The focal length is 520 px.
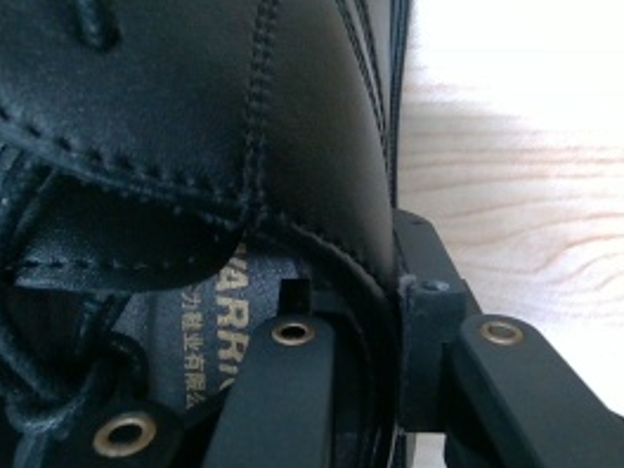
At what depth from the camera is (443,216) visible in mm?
158

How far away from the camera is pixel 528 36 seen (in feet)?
0.45

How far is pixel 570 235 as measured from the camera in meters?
0.15

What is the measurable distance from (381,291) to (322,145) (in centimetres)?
2.4

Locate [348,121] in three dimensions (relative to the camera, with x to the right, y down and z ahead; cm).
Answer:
(0.6, -1.7, 7.9)

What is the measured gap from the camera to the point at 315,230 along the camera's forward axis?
0.07 metres

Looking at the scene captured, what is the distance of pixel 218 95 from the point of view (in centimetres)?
6.4

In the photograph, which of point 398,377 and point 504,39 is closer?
point 398,377

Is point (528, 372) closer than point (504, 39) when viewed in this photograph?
Yes

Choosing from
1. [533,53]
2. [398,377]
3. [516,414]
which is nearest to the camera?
[516,414]

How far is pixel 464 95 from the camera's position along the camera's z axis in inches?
5.72

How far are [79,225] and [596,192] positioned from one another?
0.449 feet

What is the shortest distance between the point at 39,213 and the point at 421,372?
5.9 centimetres

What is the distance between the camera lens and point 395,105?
5.79 inches

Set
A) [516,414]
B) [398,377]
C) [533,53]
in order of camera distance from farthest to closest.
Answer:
[533,53], [398,377], [516,414]

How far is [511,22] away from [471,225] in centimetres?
5.9

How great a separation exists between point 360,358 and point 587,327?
10.8 cm

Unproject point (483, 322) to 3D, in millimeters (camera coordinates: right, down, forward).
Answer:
(26, 13, 78)

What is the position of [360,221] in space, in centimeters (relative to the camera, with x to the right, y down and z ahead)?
(0.7, -0.2, 7.8)

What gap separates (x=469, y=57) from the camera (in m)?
0.14

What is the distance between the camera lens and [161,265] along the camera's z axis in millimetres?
68

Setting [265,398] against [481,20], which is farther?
[481,20]
